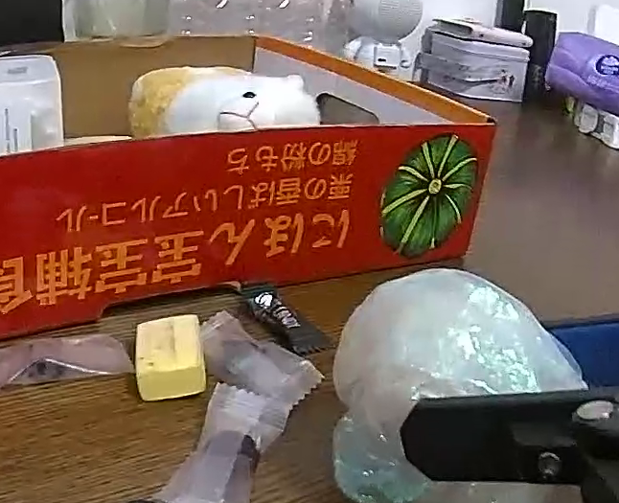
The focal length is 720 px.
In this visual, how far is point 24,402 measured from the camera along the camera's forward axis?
21.5cm

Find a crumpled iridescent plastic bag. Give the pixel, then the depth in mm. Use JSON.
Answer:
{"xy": [445, 336], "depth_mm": 166}

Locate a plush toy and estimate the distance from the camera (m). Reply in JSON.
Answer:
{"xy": [220, 101], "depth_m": 0.368}

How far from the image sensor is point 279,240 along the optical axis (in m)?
0.294

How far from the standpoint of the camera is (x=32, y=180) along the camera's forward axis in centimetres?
22.2

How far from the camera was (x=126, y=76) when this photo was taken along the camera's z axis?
461mm

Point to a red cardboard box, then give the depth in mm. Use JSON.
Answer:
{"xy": [49, 258], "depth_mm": 239}

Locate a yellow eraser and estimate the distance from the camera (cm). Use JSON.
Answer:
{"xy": [167, 358], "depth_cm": 22.7}

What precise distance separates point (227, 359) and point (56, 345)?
6.1cm

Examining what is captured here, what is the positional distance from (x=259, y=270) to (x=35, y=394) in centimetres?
10.9

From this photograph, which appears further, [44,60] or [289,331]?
[44,60]

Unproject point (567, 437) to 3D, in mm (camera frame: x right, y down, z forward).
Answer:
(49, 32, 124)

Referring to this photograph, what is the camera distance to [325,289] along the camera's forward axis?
0.312m

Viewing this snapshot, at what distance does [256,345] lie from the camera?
0.824 ft

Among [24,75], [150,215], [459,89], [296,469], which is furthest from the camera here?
[459,89]

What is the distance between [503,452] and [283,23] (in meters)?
0.607

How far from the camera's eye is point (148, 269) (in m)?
0.265

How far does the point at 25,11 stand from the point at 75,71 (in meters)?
0.088

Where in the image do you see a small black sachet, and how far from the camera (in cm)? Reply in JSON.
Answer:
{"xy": [283, 320], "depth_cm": 27.1}

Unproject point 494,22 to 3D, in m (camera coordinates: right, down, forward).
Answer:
(0.249, -0.299, 0.883)

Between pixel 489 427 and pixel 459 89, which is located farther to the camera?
pixel 459 89

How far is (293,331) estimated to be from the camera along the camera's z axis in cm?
26.9

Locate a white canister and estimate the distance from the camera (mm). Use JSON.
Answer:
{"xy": [10, 103], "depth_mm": 265}
